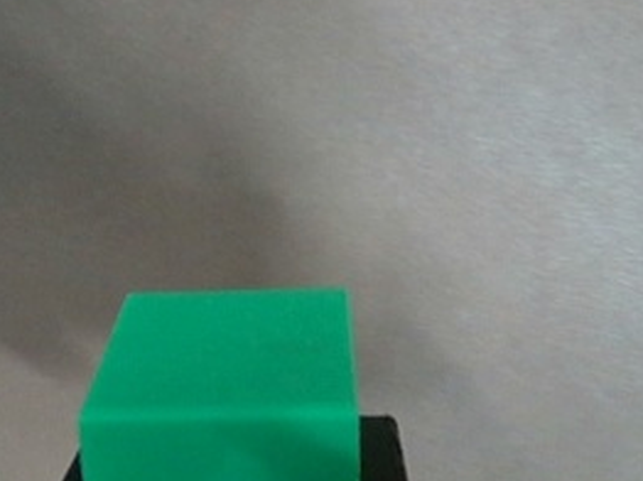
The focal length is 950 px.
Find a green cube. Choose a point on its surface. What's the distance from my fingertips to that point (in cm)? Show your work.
Where the fingertips would meet: at (243, 467), depth ~ 16.4 cm
Green cube: at (224, 467), depth ~ 12.0 cm
Ahead = object depth - fingertip depth = 12.0 - 16.4 = -4.4 cm
Right of the fingertips ~ 0.1 cm
Down from the fingertips ~ -1.6 cm
Distance = sqrt(ahead**2 + right**2 + down**2) = sqrt((-4.4)**2 + 0.1**2 + (-1.6)**2) = 4.7 cm
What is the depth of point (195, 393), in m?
0.12
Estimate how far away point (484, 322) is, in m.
0.19
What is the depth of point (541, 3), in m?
0.18
